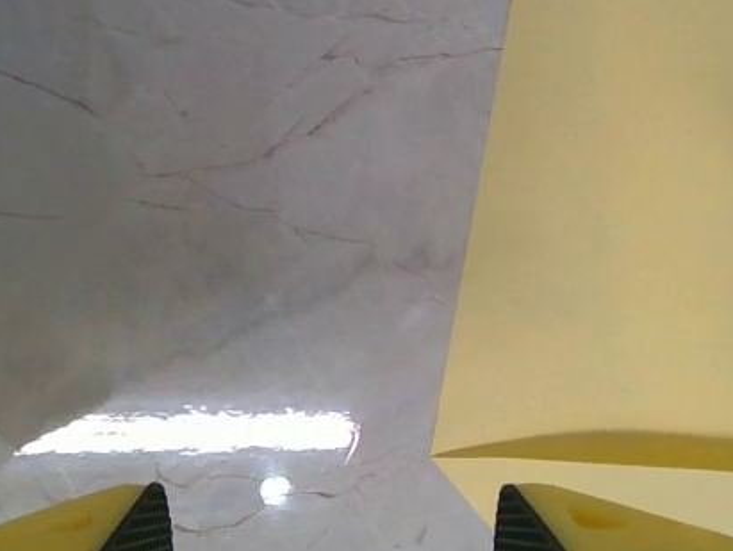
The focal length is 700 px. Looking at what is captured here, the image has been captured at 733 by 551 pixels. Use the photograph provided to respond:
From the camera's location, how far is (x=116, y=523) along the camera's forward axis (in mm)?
76

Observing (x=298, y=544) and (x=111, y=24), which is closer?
(x=111, y=24)

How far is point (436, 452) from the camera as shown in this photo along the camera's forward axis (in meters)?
0.15

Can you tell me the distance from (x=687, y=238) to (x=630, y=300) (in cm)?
2.1

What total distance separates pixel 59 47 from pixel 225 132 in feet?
0.09

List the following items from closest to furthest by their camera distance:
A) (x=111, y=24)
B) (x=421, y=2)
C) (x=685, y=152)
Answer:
(x=111, y=24) → (x=421, y=2) → (x=685, y=152)

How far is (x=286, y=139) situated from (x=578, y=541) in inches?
2.84

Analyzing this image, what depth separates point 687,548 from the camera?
0.238ft

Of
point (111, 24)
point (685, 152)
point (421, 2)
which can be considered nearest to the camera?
point (111, 24)

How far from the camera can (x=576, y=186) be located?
146 mm

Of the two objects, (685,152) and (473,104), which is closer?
(473,104)

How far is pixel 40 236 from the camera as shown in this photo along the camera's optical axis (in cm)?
9.9

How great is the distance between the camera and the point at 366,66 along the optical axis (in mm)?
116

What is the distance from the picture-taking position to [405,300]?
0.13m

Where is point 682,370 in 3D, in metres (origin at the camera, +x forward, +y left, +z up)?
(0.180, -0.079, -0.024)

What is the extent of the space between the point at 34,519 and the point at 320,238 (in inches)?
2.48

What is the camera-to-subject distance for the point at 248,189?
11.2cm

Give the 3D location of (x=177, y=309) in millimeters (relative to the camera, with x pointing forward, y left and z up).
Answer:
(112, 31, -5)

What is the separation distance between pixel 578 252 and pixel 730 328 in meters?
0.06

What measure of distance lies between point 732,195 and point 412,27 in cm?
9.8

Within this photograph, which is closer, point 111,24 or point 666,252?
point 111,24

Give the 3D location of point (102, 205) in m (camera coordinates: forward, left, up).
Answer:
(0.102, 0.039, 0.010)

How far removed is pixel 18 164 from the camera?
95mm
